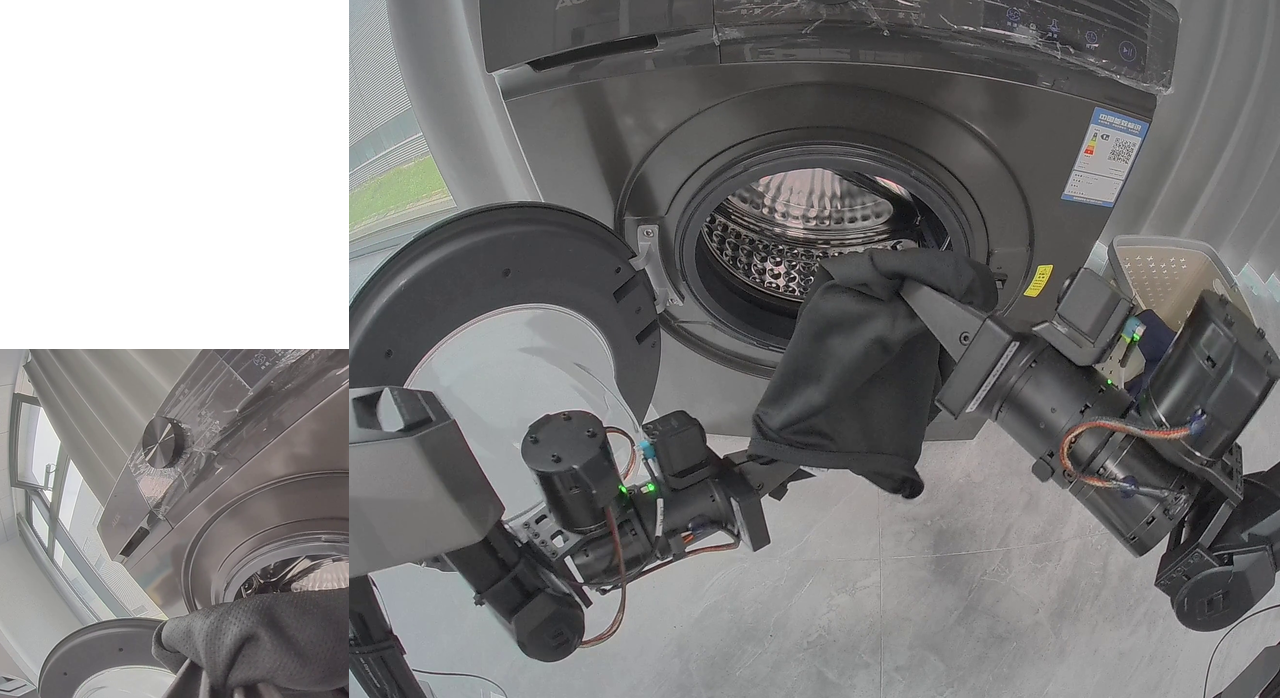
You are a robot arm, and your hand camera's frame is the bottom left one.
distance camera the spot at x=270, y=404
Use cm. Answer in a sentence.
The z-distance from the camera to the spot at x=270, y=404 is 14.4cm.

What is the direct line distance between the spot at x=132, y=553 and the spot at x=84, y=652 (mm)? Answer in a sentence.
The 3D distance between the spot at x=132, y=553 and the spot at x=84, y=652 comes to 201mm.

